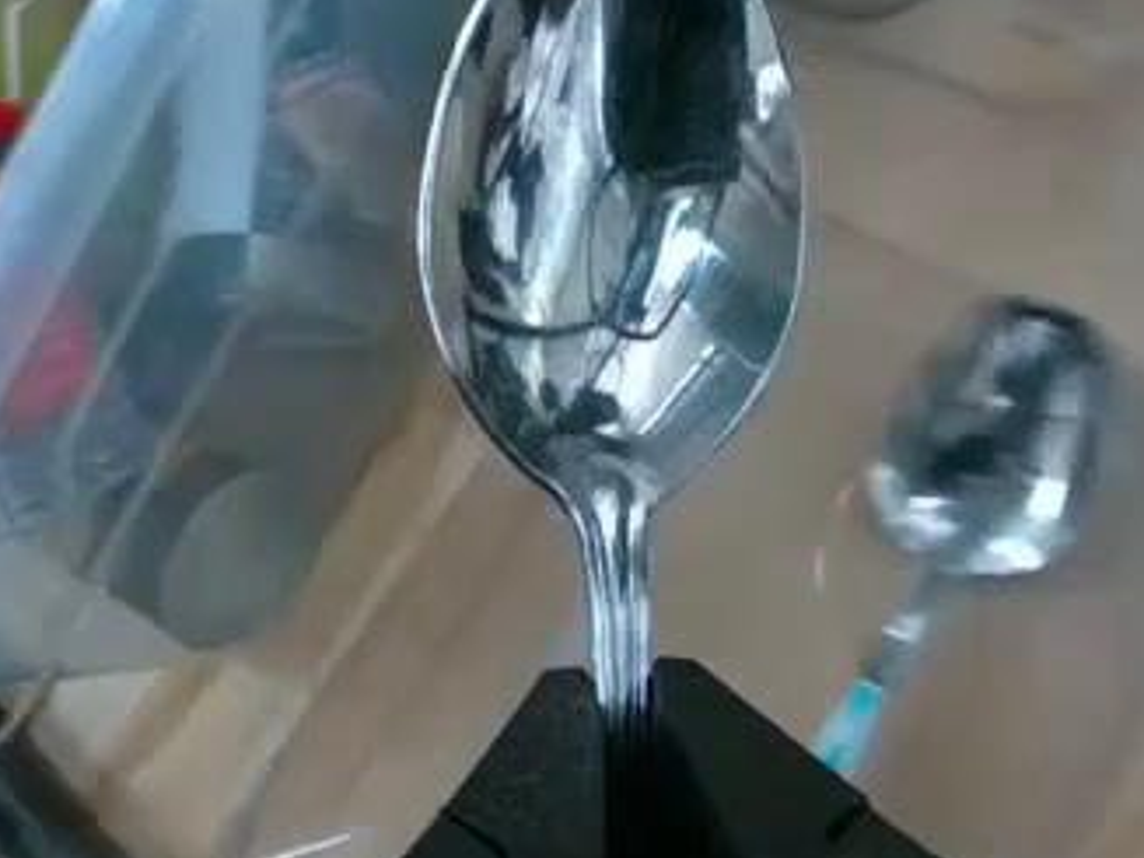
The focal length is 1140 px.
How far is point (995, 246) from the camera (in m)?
0.250
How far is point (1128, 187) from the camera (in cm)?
24.2
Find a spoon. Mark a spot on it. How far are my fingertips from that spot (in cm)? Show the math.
Where the fingertips would meet: pixel (605, 714), depth ~ 11.0 cm
Spoon: pixel (984, 471), depth ~ 23.5 cm
Forward = object depth - fingertip depth = 23.5 - 11.0 = 12.5 cm
Right of the fingertips ~ 9.1 cm
Down from the fingertips ~ -2.8 cm
Straight-line distance = sqrt(forward**2 + right**2 + down**2) = sqrt(12.5**2 + 9.1**2 + (-2.8)**2) = 15.7 cm
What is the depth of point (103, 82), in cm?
16.4
